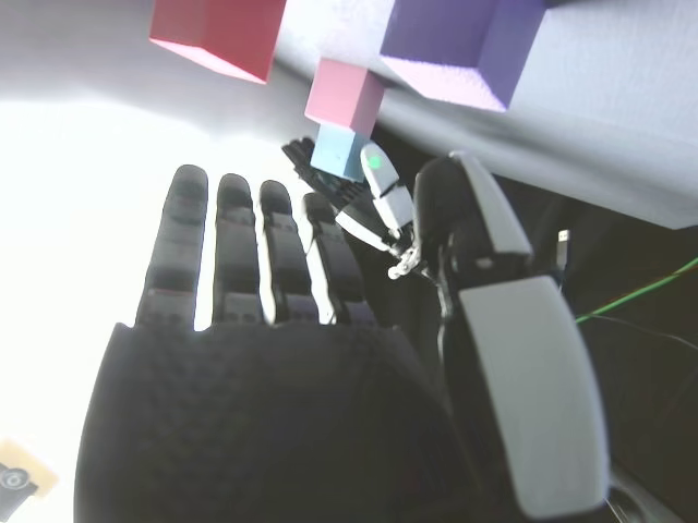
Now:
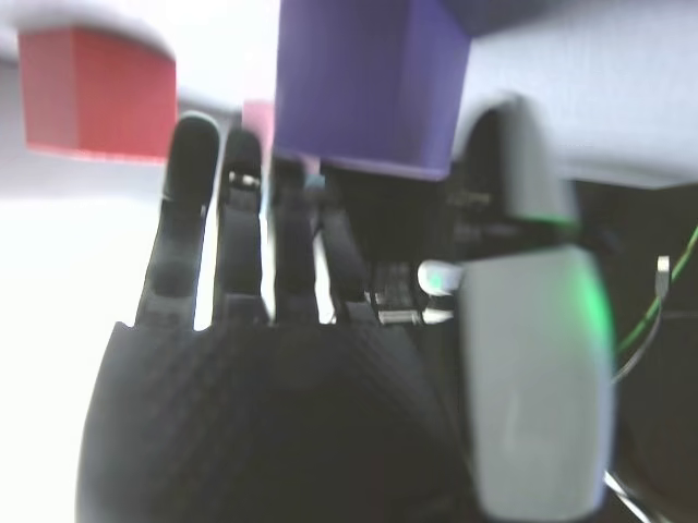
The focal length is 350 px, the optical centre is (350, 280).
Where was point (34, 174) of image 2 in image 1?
[121, 85]
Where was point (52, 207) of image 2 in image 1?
[129, 119]
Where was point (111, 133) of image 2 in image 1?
[226, 41]
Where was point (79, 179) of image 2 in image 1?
[156, 100]
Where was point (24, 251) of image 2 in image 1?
[97, 152]
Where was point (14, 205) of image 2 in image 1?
[98, 108]
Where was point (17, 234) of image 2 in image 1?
[95, 135]
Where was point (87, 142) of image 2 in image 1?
[207, 42]
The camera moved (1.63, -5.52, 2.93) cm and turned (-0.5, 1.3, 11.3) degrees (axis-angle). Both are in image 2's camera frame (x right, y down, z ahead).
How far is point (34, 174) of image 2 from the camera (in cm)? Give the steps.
In image 1: (121, 85)
Lens distortion: too large to triangulate
Estimated depth ≈ 31.4 cm
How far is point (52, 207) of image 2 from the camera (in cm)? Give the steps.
In image 1: (129, 119)
Lens distortion: too large to triangulate
Estimated depth ≈ 33.2 cm
